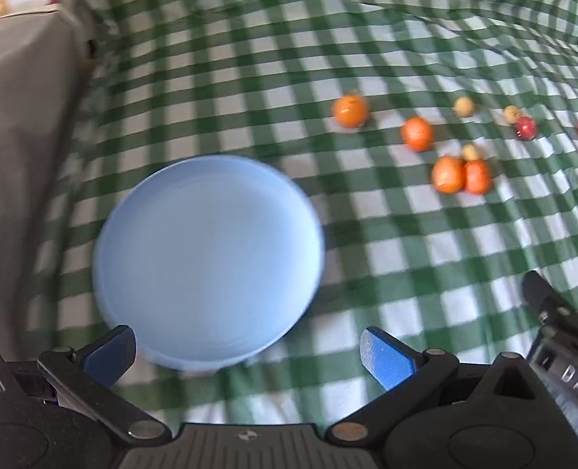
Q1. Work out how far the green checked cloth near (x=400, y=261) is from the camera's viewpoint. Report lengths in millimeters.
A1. 299

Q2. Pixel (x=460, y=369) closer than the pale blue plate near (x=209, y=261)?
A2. yes

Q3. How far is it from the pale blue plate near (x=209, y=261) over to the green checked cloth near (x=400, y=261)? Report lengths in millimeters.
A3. 169

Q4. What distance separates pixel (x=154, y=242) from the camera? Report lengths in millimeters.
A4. 297

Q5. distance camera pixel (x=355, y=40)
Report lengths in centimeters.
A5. 44.4

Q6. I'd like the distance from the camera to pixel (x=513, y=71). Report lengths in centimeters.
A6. 41.2

